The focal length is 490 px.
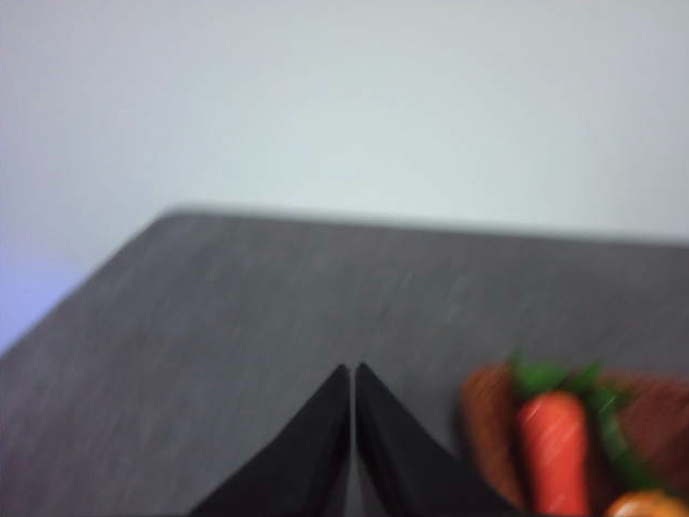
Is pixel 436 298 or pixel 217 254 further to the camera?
pixel 217 254

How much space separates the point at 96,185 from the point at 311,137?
34.8 centimetres

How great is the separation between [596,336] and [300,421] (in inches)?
20.76

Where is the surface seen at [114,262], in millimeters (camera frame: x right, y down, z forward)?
(-289, 5, 636)

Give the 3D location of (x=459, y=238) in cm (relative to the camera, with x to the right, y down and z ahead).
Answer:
(17.8, -3.1, 76.3)

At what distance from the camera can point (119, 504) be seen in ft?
1.10

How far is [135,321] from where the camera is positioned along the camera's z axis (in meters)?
0.52

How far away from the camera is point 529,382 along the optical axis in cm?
35.8

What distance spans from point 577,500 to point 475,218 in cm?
55.0

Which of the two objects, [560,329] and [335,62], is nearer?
[560,329]

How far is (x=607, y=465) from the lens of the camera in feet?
1.11

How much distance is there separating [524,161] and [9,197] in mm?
808

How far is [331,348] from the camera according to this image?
496 millimetres

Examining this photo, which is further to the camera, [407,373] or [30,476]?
[407,373]

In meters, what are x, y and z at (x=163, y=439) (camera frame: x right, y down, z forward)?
(-0.138, 0.139, 0.386)

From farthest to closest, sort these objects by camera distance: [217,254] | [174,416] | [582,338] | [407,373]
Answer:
[217,254]
[582,338]
[407,373]
[174,416]

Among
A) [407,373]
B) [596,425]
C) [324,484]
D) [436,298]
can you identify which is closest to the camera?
[324,484]

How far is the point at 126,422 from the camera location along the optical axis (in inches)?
15.74

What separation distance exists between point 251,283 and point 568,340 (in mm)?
364

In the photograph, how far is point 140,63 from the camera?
70.8cm

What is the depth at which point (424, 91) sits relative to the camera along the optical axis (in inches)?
27.88

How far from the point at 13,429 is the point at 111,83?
512 mm

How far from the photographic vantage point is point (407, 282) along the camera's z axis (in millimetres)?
624
